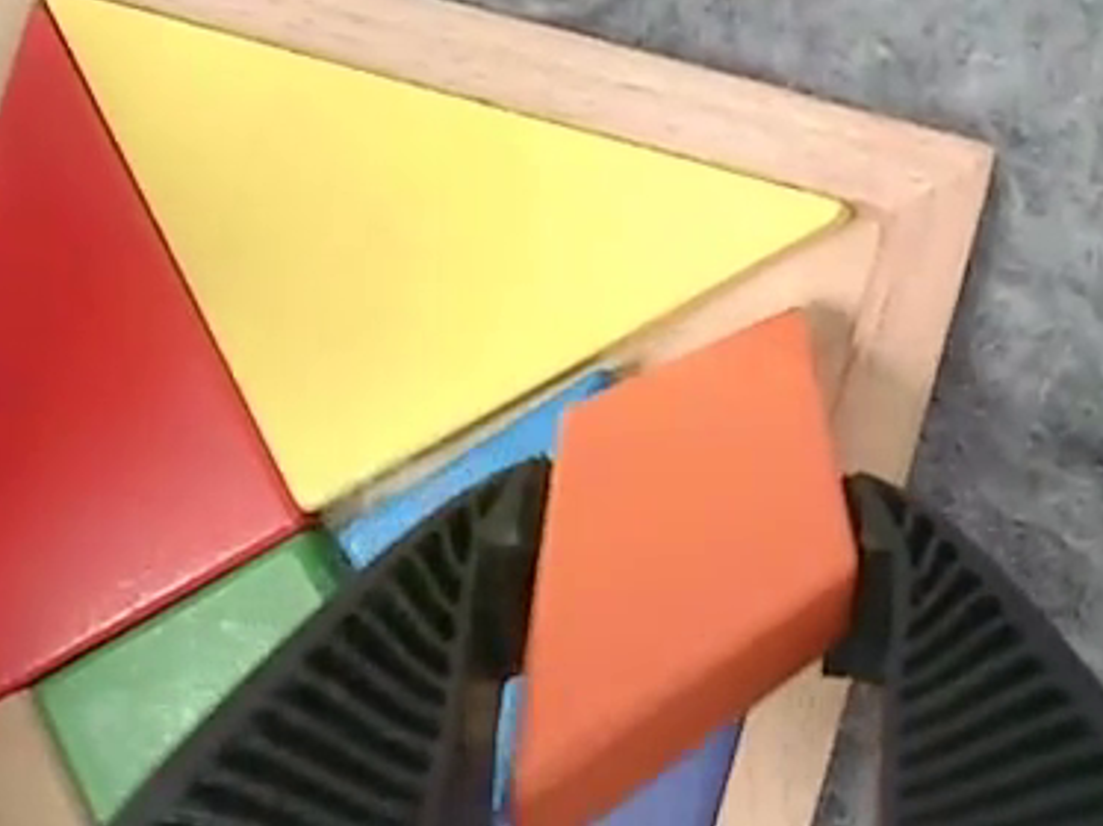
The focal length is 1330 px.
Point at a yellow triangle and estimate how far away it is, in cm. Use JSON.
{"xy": [396, 222], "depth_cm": 14.9}
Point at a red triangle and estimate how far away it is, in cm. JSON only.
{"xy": [28, 429], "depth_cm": 15.2}
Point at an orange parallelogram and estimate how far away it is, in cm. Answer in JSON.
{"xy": [679, 561], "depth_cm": 11.1}
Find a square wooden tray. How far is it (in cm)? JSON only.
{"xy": [918, 190], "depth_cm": 14.5}
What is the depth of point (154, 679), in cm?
14.8
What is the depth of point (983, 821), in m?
0.09
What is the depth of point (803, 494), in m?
0.12
